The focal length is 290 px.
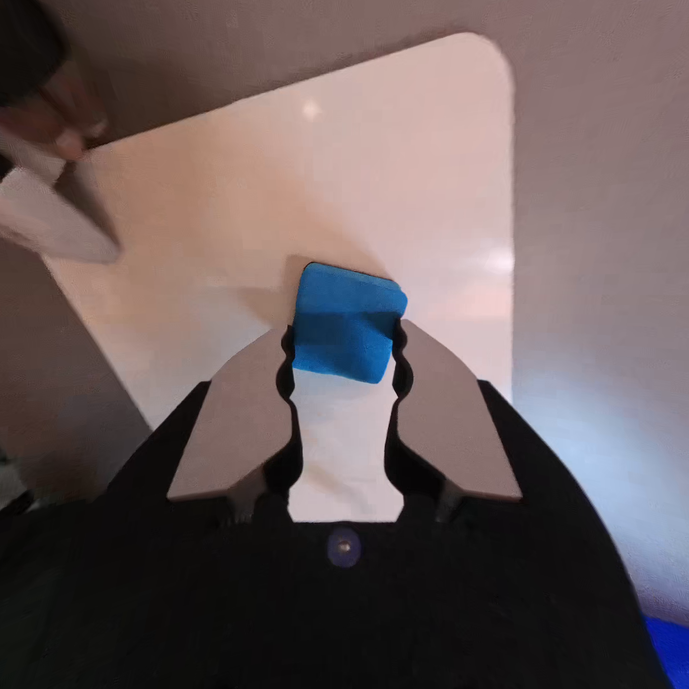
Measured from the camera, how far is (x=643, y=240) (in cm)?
13.4

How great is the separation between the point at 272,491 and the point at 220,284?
0.116 meters

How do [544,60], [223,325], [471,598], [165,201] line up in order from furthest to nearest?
[223,325] > [165,201] > [544,60] > [471,598]

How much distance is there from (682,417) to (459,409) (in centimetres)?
19.3

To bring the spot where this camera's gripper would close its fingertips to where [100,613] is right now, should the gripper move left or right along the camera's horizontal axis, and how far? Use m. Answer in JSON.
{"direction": "left", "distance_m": 0.038}

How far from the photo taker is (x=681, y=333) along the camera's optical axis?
5.96 inches

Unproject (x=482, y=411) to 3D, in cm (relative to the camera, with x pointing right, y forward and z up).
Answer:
(3.9, 8.1, -1.9)

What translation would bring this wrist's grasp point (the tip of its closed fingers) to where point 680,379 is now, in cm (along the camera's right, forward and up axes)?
(18.9, 1.8, -2.8)

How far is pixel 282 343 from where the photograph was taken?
11.2 cm

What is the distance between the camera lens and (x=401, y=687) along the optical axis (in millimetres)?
36

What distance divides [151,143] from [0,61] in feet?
0.182

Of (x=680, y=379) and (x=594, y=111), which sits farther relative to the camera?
(x=680, y=379)

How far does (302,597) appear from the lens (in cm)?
4.4

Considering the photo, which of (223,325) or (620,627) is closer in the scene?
(620,627)

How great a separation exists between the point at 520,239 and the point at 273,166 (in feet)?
0.390

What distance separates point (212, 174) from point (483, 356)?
164 millimetres

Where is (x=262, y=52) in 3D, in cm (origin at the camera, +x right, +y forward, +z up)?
(-3.2, 11.3, 11.5)

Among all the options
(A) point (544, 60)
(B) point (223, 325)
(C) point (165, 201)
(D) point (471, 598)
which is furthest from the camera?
(B) point (223, 325)

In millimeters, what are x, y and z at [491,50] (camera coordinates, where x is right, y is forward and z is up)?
(56, 110, 112)

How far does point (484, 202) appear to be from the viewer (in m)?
0.131

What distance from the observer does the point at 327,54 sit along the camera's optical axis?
11.3 centimetres

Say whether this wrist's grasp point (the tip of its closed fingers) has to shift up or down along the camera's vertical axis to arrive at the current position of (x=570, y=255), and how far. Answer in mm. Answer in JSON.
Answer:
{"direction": "up", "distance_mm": 35}

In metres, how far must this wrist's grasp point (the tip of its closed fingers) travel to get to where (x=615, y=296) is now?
0.138

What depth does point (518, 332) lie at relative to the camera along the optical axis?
155 mm

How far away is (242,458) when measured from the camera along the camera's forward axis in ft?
0.225

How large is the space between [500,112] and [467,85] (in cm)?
1.7
